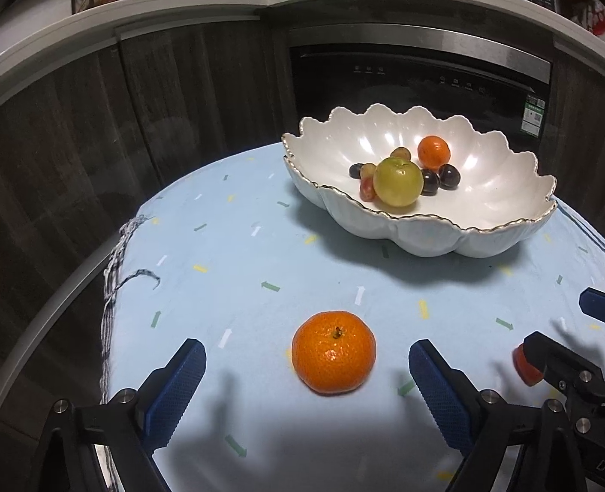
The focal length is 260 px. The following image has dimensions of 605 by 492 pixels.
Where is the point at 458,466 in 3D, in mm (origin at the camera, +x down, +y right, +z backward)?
(115, 84, -84)

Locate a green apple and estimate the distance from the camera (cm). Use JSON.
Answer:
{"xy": [398, 181], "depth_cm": 21.5}

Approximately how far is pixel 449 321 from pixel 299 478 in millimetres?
137

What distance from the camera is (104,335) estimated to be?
16.9 cm

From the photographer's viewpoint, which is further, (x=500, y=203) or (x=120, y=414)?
(x=500, y=203)

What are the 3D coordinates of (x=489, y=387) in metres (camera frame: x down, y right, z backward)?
(0.084, 0.116, -0.114)

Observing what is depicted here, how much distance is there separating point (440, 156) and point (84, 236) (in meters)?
0.529

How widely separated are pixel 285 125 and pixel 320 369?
27.06 inches

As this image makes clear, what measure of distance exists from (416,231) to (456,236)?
0.085ft

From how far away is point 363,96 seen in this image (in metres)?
0.524

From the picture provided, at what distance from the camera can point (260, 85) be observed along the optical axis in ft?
1.816

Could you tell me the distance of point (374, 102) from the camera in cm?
52.0

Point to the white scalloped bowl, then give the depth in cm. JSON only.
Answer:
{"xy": [438, 234], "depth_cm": 14.0}

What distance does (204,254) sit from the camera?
229 millimetres

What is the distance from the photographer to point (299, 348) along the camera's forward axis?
126 millimetres

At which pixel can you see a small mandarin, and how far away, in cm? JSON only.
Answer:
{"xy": [433, 151], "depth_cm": 27.7}

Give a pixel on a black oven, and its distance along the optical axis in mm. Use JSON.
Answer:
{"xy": [417, 84], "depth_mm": 438}

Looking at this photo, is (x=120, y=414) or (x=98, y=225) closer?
(x=120, y=414)

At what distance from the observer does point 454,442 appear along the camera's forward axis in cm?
5.6

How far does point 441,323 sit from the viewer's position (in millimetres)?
155

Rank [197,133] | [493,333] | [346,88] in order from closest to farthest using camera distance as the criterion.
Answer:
[493,333], [197,133], [346,88]
